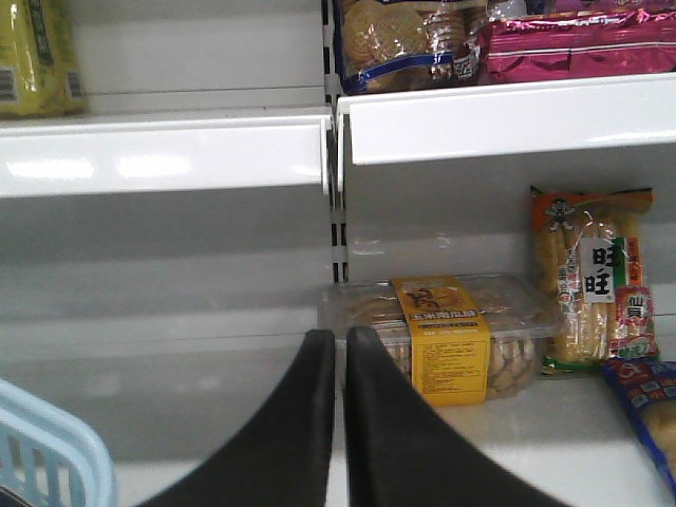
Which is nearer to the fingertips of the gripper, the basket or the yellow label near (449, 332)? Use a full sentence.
The jaws are nearer to one of the basket and the yellow label near (449, 332), namely the basket.

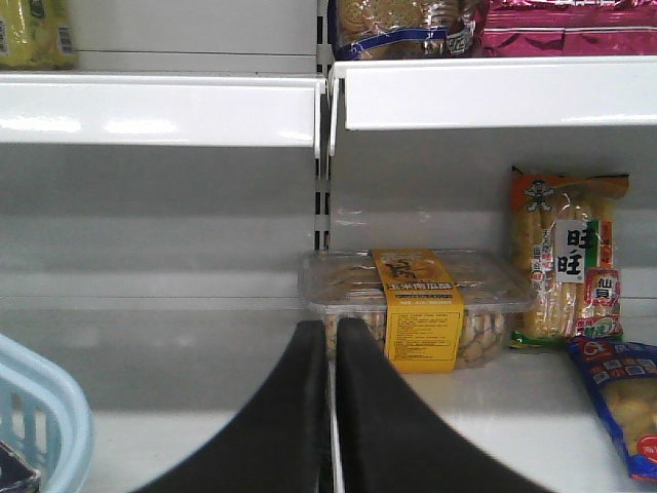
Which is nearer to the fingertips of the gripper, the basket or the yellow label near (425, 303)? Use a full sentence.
The jaws are nearer to one of the basket and the yellow label near (425, 303), namely the basket.

